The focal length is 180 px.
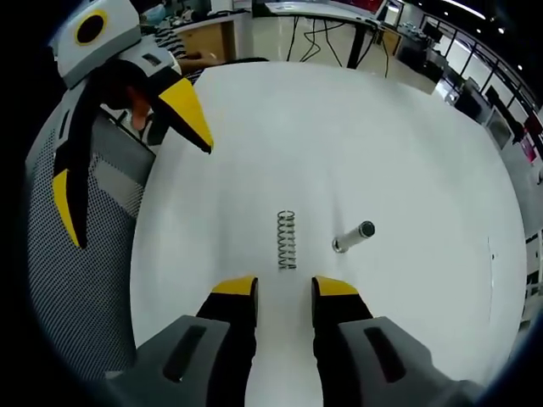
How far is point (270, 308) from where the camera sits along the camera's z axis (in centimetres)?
13.3

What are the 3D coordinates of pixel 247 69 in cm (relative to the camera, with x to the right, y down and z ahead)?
(-6.5, -27.3, 30.1)

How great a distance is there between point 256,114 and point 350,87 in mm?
205

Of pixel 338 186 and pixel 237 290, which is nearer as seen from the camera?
pixel 237 290

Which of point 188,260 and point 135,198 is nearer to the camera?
point 188,260

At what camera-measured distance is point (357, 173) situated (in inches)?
7.59

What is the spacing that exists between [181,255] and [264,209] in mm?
94

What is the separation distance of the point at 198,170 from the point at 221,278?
12.2cm

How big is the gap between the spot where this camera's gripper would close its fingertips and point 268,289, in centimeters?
2.4

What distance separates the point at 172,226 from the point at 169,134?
5.80 inches

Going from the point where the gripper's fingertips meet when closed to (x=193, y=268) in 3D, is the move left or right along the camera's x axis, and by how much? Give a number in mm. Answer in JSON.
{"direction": "left", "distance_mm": 83}

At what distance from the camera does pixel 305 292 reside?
0.459 feet

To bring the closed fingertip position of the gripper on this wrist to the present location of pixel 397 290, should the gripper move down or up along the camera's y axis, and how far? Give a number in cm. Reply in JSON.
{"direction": "down", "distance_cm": 3.0}

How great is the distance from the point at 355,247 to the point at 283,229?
7.1 cm

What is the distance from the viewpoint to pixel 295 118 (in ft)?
0.754

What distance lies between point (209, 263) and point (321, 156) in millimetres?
165

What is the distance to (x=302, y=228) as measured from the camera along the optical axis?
0.165 meters

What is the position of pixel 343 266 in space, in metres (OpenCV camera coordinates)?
(0.059, 0.061, 0.149)

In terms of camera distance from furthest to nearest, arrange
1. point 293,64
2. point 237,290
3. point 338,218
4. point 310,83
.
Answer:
point 293,64, point 310,83, point 338,218, point 237,290

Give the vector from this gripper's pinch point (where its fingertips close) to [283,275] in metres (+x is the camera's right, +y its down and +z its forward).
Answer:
(0.001, 0.003, 0.021)

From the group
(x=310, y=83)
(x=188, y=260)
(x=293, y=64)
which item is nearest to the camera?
(x=188, y=260)

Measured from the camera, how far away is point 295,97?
254mm

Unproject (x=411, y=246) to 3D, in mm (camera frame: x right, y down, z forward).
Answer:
(149, 52, 155)

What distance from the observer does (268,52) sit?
5.464 ft

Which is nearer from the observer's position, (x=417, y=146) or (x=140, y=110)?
(x=140, y=110)

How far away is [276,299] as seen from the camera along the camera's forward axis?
13.7 cm

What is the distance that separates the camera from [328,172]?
19.2 cm
